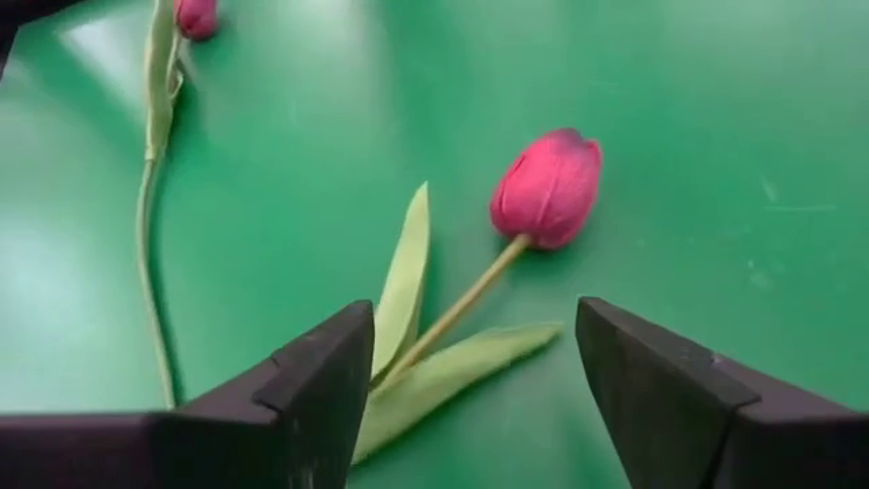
Q1. Straight-line distance, gripper fingertips to the magenta tulip near (546, 189)? Report lengths in cm. Roughly is fine. Return JSON.
A1. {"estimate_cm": 5}

